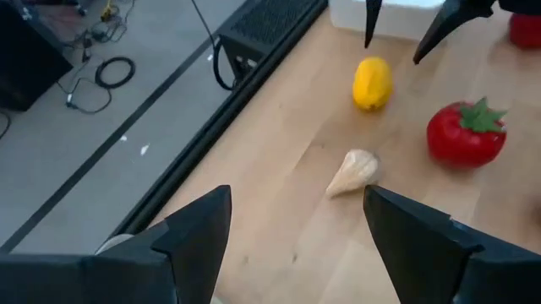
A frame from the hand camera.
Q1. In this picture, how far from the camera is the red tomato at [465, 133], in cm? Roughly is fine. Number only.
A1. 26

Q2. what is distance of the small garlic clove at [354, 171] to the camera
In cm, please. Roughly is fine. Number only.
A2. 29

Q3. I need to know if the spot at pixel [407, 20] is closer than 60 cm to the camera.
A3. Yes.

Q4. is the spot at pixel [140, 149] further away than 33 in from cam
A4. Yes.

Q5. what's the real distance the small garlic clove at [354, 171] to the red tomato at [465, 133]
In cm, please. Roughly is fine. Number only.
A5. 11

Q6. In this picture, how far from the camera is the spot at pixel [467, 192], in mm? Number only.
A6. 287

